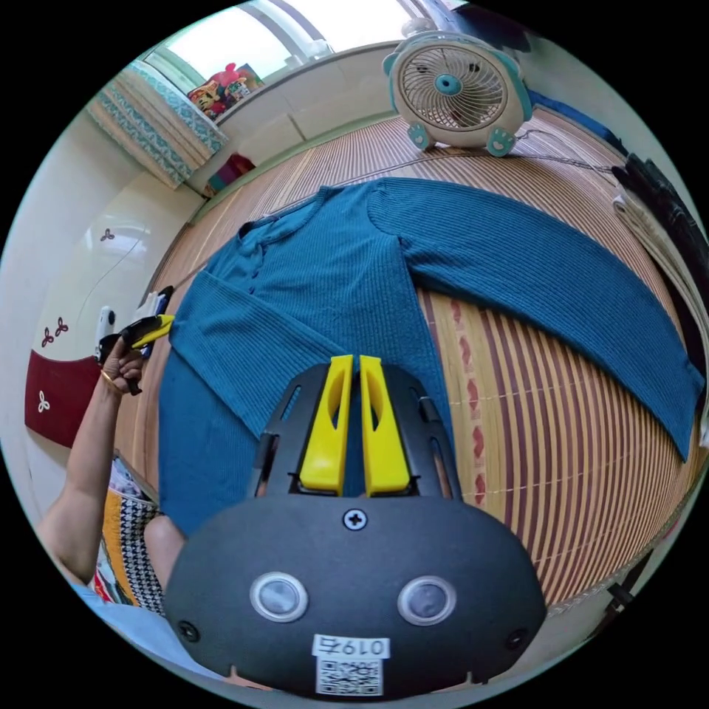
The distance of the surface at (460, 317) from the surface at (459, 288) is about 0.029 m.
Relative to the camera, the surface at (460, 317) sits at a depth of 0.192 m.
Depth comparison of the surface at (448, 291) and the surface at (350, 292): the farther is the surface at (350, 292).
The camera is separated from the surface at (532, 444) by 0.130 m.
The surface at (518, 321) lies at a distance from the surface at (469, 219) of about 0.156 m.
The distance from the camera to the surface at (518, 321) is 0.165 m.
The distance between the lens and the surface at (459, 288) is 0.187 m.
